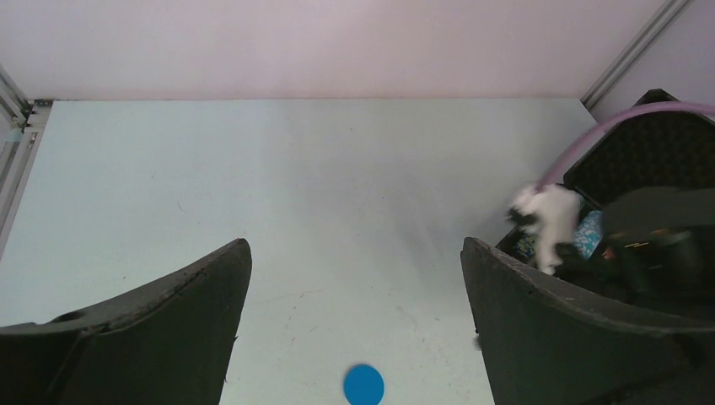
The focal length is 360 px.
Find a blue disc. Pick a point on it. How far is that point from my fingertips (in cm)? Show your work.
Where the fingertips would meet: at (355, 247), depth ≈ 14.9 cm
Blue disc: at (363, 387), depth ≈ 44.4 cm
Ahead = object depth - fingertip depth = 44.4 - 14.9 = 29.5 cm
Right of the fingertips ≈ 0.7 cm
Down from the fingertips ≈ 20.8 cm
Total distance = √(ahead² + right² + down²) = √(29.5² + 0.7² + 20.8²) = 36.1 cm
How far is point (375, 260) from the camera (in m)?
0.545
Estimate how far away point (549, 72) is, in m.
0.796
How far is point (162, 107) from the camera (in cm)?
63.4
